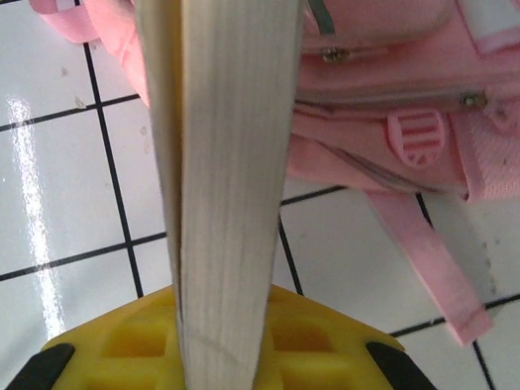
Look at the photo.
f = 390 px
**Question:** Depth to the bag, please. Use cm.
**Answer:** approx. 24 cm

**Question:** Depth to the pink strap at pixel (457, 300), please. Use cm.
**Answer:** approx. 25 cm

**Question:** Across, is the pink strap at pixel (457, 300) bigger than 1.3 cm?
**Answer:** yes

